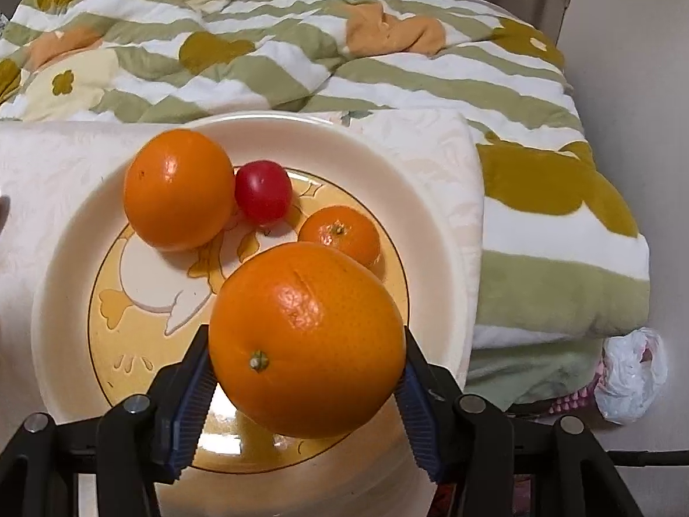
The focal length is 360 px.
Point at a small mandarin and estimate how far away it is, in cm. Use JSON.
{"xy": [340, 235], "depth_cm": 14.7}
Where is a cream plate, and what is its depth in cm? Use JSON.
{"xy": [68, 266], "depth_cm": 15.8}
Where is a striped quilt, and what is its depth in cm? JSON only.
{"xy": [301, 38], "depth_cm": 54.4}
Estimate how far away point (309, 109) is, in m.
0.53
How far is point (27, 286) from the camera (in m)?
0.18
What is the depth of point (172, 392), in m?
0.08
